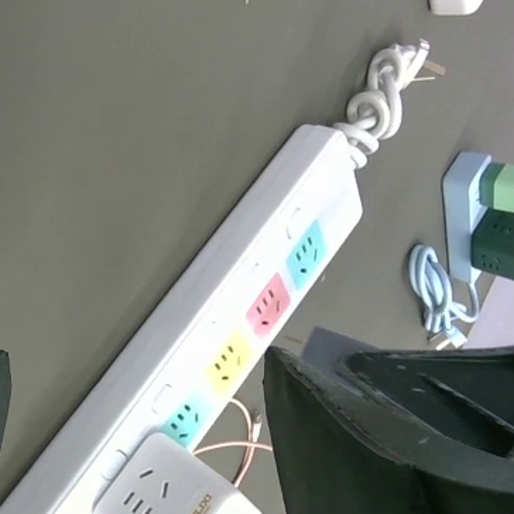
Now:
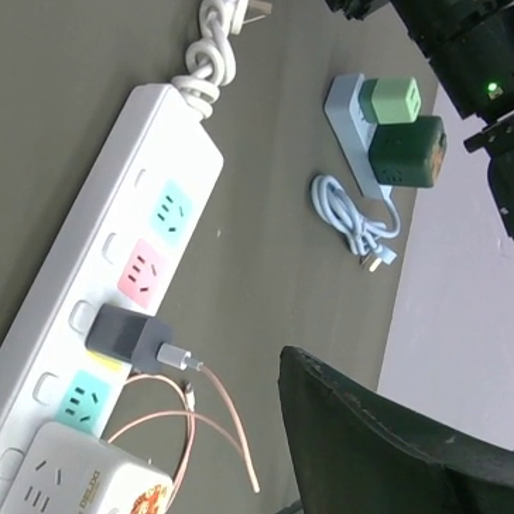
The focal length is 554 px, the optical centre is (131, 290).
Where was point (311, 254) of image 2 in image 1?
[391, 319]
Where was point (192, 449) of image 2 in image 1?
[244, 480]
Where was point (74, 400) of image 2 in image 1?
[180, 415]
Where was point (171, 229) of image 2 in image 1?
[302, 270]
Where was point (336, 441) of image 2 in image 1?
on the gripper
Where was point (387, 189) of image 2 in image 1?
[476, 274]
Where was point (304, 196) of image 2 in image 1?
[401, 262]
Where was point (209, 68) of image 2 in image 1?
[373, 120]
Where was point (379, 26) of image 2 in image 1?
[509, 111]
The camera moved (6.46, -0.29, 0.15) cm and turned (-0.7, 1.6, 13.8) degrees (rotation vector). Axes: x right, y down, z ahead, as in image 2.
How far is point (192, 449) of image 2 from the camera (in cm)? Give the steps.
Match in image 1: (244, 480)
Lens distortion: small
Without the rotation = (244, 480) rotated by (0.7, -1.6, -13.8) degrees = (268, 441)
Parallax in x = 268 - 192 = 76 px
Pixels from centre = 268 - 131 = 137 px
Depth = (focal length × move right - pixels from centre × move ahead) / parallax = (554 × 6.46 - 137 × 0.15) / 76 = (3578.84 - 20.55) / 76 = 3558.29 / 76 = 46.8 cm
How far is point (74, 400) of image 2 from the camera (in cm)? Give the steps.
Match in image 1: (180, 415)
Lens distortion: small
Without the rotation = (180, 415) rotated by (0.7, -1.6, -13.8) degrees = (192, 394)
Parallax in x = 192 - 74 = 118 px
Pixels from centre = 192 - 131 = 61 px
Depth = (focal length × move right - pixels from centre × move ahead) / parallax = (554 × 6.46 - 61 × 0.15) / 118 = (3578.84 - 9.15) / 118 = 3569.69 / 118 = 30.3 cm
